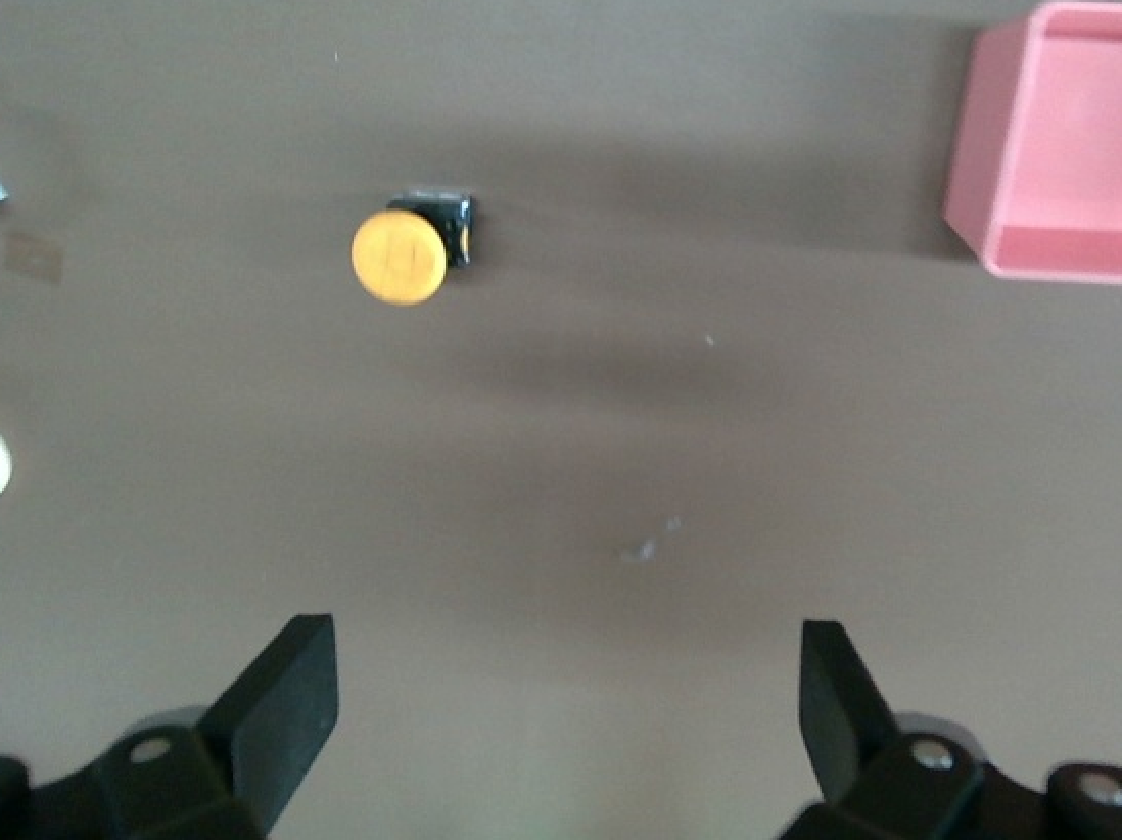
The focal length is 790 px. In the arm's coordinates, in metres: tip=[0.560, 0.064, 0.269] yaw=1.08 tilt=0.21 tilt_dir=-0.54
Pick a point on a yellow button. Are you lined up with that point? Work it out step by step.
Yellow button: at (399, 252)
Spot straight below the gripper: (606, 303)
Gap right in the image ≈ -0.082 m
Gap up in the image ≈ 0.045 m
Image right, in the arm's axes = (cos(yaw), sin(yaw)) = (cos(1.08), sin(1.08)) = (0.471, 0.882)
Image up, in the arm's axes = (-sin(yaw), cos(yaw)) = (-0.882, 0.471)
Move = gap right × image right + gap up × image up = -0.082 × (0.471, 0.882) + 0.045 × (-0.882, 0.471) = (-0.078, -0.051) m
Target = tip + move = (0.560, 0.064) + (-0.078, -0.051) = (0.482, 0.013) m
Distance to move = √((-0.078)² + (-0.051)²) = 0.093 m
Lined up (within 0.02 m)? 0.093 ≥ 0.02, so no
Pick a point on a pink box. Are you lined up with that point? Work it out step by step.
Pink box: at (1116, 146)
Spot straight below the gripper: (606, 303)
Gap right in the image ≈ 0.251 m
Gap up in the image ≈ 0.078 m
Image right, in the arm's axes = (cos(yaw), sin(yaw)) = (cos(1.08), sin(1.08)) = (0.471, 0.882)
Image up, in the arm's axes = (-sin(yaw), cos(yaw)) = (-0.882, 0.471)
Move = gap right × image right + gap up × image up = 0.251 × (0.471, 0.882) + 0.078 × (-0.882, 0.471) = (0.049, 0.258) m
Target = tip + move = (0.560, 0.064) + (0.049, 0.258) = (0.609, 0.322) m
Distance to move = √(0.049² + 0.258²) = 0.263 m
Lined up (within 0.02 m)? 0.263 ≥ 0.02, so no
